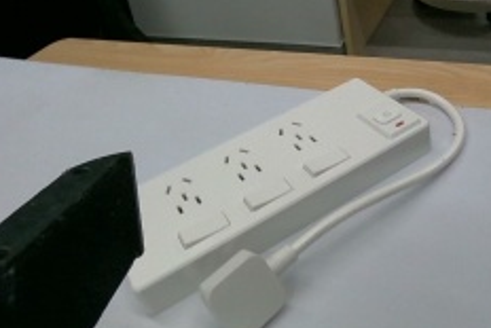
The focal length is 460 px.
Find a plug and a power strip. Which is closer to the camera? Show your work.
Plug: at (242, 290), depth ≈ 23.3 cm
Power strip: at (261, 185), depth ≈ 29.6 cm
Comparison: 23.3 < 29.6
Closer to the camera: plug
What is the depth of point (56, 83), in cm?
52.5
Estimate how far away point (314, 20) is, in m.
1.59
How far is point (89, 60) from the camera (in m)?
0.61
